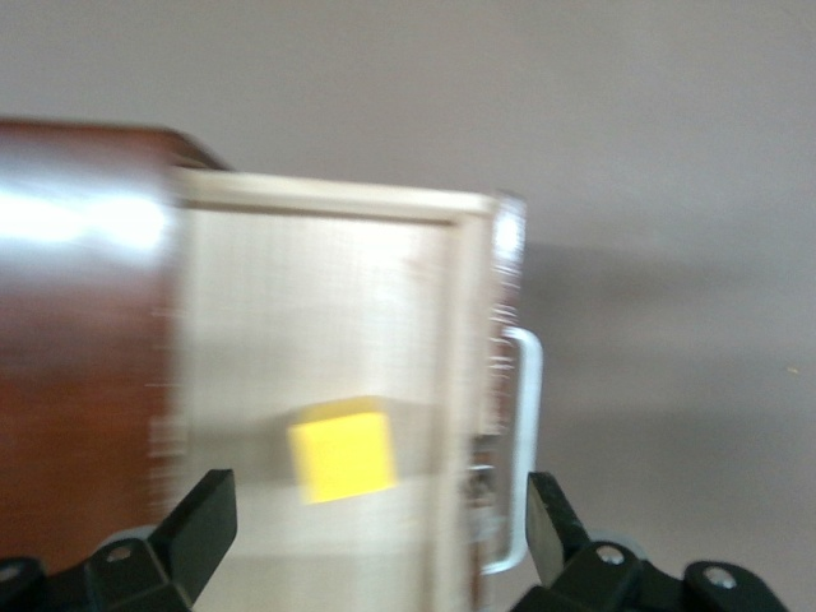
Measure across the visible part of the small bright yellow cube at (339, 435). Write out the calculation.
Physical size ≈ 6.0 cm
Edges: (332, 401), (351, 495)
Size in the image = √((351 - 332)² + (495 - 401)²) = 96 px
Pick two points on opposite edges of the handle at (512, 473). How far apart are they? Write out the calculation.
Physical size ≈ 22.4 cm
Edges: (504, 571), (524, 329)
Size in the image = √((524 - 504)² + (571 - 329)²) = 243 px
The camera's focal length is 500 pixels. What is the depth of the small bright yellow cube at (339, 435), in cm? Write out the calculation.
Depth = focal length × physical size / size in the image = 500 × 6.0 / 96 = 31.2 cm
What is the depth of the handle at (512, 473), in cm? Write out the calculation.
Depth = focal length × physical size / size in the image = 500 × 22.4 / 243 = 46.1 cm
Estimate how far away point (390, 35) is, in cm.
44.1
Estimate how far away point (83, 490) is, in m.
0.235
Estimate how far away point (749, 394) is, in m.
0.482
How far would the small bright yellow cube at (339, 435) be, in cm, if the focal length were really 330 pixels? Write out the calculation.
Depth = focal length × physical size / size in the image = 330 × 6.0 / 96 = 20.6 cm
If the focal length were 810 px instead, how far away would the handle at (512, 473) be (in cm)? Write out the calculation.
Depth = focal length × physical size / size in the image = 810 × 22.4 / 243 = 74.7 cm
